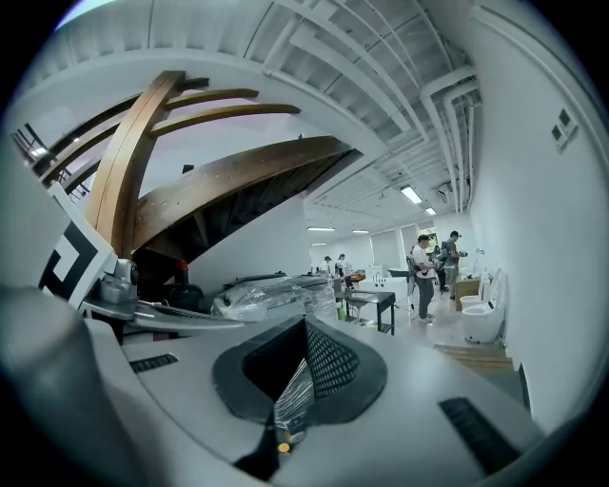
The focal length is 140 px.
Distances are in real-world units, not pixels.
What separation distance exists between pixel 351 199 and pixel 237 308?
128.71 inches

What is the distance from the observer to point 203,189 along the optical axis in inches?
21.13

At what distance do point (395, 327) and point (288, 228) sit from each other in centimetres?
255.5

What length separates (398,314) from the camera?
264.2 centimetres

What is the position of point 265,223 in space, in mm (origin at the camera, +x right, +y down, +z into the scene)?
(-567, -324, 2041)

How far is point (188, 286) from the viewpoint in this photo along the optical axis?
89.4 centimetres

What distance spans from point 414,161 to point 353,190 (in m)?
1.268

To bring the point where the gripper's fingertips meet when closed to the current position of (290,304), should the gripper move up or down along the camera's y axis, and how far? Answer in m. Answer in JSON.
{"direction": "down", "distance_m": 0.234}

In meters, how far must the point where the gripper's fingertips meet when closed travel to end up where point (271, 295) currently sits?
0.591

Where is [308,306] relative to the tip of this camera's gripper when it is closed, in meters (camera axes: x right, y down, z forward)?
(0.027, 0.267, 0.609)

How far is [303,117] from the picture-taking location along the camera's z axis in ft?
3.122

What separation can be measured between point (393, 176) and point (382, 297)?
86.93 inches

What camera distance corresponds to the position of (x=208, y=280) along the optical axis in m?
1.485

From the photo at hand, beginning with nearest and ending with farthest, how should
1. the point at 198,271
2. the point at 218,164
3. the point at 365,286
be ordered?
1. the point at 218,164
2. the point at 198,271
3. the point at 365,286

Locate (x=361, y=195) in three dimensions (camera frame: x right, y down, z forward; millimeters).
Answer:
(1250, -1113, 2998)

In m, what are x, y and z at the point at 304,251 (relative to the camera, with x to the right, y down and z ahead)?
(-0.016, 0.105, 2.391)

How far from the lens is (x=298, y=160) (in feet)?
2.851

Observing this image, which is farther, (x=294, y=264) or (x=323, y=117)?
(x=294, y=264)

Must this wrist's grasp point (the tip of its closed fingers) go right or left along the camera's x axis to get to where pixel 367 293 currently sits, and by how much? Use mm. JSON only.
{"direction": "right", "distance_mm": 1022}

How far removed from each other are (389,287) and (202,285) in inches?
170.96

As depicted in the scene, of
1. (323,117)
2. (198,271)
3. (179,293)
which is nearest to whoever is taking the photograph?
(179,293)

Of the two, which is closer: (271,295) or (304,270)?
(271,295)

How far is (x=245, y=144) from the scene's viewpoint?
2112 millimetres

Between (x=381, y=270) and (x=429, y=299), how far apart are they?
231.4 cm

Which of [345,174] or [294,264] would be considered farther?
[294,264]

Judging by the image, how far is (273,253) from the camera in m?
2.046

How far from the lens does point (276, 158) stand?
0.775 m
